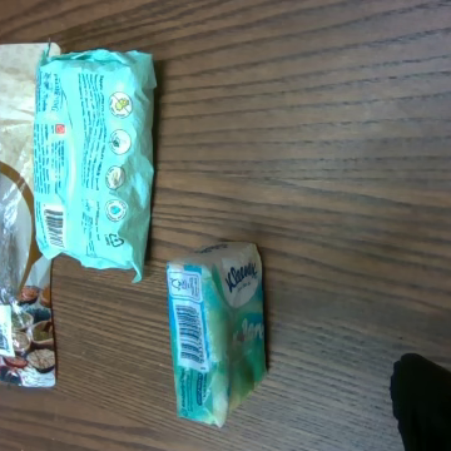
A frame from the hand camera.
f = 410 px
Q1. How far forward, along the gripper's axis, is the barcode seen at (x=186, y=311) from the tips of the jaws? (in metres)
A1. That'd be 0.074 m.

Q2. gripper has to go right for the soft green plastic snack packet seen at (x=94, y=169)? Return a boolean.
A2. False

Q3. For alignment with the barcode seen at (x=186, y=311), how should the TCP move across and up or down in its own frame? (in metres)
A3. Aligning the claw with the barcode seen at (x=186, y=311) in the tool frame takes 0.006 m to the left and 0.037 m down.

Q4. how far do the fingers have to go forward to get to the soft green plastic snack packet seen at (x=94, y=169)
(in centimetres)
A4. The soft green plastic snack packet seen at (x=94, y=169) is 13.9 cm ahead.

